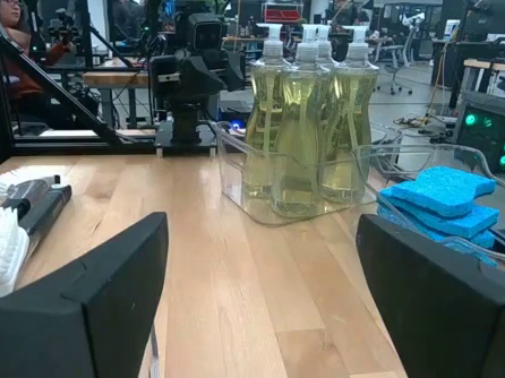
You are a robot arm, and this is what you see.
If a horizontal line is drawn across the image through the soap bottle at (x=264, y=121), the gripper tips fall below it.
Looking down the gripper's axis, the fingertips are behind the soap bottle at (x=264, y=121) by 39.2 centimetres.
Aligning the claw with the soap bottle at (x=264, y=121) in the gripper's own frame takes 3.7 centimetres right and 5.0 centimetres down.
